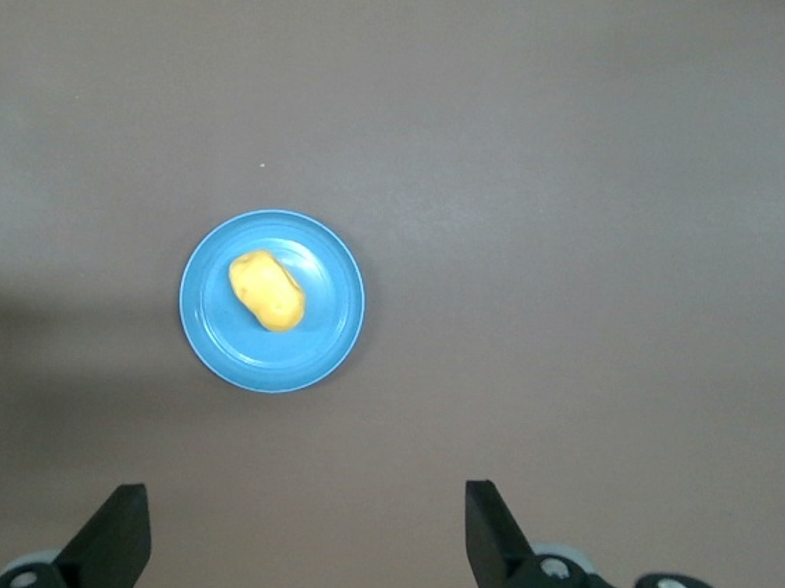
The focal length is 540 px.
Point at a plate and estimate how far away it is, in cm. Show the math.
Location: (258, 359)
Opposite edges: (180, 301), (363, 301)
Apparent size = 363 - 180 = 183 px
Physical size ≈ 19.7 cm
Depth = focal length * physical size / apparent size = 540 * 19.7 / 183 = 58.1 cm
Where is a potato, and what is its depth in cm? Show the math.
Location: (263, 285)
Opposite edges: (237, 257), (299, 323)
Apparent size = sqrt((299 - 237)^2 + (323 - 257)^2) = 91 px
Physical size ≈ 9.3 cm
Depth = focal length * physical size / apparent size = 540 * 9.3 / 91 = 55.2 cm
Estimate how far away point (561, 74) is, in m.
0.59
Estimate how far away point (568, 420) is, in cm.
62.4
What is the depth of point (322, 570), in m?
0.63
